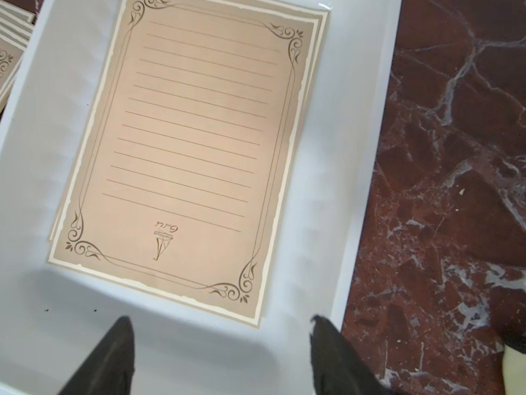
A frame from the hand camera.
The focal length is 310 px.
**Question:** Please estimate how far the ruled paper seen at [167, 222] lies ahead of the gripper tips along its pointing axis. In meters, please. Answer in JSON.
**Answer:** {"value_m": 0.153}

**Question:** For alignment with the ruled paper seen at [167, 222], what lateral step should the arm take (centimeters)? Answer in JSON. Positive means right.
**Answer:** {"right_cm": -4.8}

